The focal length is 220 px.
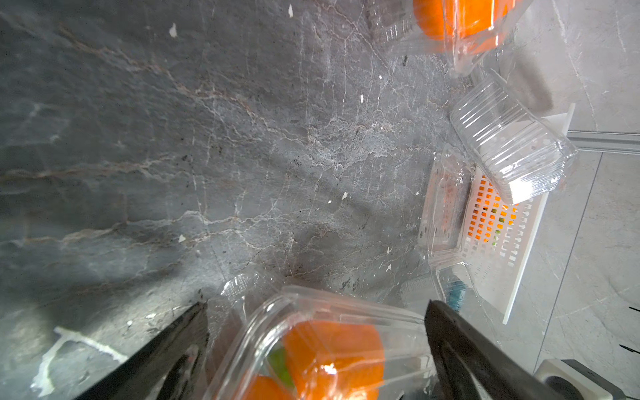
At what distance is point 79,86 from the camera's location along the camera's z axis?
7.2cm

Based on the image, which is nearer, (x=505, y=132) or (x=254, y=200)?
(x=254, y=200)

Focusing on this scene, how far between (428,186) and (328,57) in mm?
216

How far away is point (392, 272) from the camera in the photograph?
270 millimetres

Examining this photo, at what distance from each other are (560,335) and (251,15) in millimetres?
843

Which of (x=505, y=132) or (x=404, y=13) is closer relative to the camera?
(x=404, y=13)

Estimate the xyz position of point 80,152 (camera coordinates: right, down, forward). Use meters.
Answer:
(-0.080, -0.012, 0.075)

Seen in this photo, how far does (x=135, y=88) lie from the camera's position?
8.1 cm

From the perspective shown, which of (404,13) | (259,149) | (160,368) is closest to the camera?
(160,368)

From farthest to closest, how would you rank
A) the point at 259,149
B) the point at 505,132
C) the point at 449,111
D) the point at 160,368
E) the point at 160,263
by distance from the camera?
1. the point at 449,111
2. the point at 505,132
3. the point at 259,149
4. the point at 160,263
5. the point at 160,368

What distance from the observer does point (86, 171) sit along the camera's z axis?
77mm

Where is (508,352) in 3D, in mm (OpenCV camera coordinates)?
(498, 396, 588)

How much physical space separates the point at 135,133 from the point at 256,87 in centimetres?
5.4

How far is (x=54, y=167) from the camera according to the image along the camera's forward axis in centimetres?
7.2

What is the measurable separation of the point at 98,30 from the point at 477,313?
0.86 meters

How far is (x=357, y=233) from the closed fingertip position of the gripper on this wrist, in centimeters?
11.2

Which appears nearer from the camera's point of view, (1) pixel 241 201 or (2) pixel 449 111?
(1) pixel 241 201

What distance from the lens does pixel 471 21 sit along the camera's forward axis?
0.402 ft

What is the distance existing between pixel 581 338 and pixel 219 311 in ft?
2.63

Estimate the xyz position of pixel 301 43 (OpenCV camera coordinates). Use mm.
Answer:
(-9, -75, 122)

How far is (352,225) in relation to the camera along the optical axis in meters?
0.19

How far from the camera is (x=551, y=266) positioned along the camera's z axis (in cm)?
56.1

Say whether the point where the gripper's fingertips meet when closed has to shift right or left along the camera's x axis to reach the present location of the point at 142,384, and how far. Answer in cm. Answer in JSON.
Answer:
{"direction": "left", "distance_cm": 4.8}

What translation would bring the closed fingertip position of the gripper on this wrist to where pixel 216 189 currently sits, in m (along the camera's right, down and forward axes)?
(-0.050, -0.051, 0.013)

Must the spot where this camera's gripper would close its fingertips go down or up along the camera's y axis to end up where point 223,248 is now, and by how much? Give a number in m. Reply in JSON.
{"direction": "up", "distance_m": 0.022}

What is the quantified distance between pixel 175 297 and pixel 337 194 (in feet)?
0.37

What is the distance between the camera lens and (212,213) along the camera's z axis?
0.11 meters
